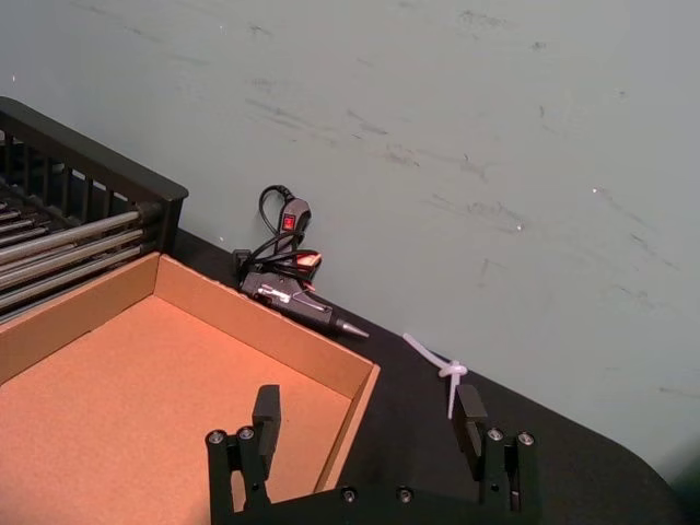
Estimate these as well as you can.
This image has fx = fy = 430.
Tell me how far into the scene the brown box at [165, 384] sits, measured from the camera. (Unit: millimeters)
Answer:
Roughly 288 millimeters.
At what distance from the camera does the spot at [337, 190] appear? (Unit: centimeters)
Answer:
Roughly 40.2 centimeters.
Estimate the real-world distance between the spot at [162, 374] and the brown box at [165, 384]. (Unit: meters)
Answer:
Roughly 0.009 meters.
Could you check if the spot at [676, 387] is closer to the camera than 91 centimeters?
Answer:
Yes.
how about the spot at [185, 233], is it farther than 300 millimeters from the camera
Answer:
Yes.
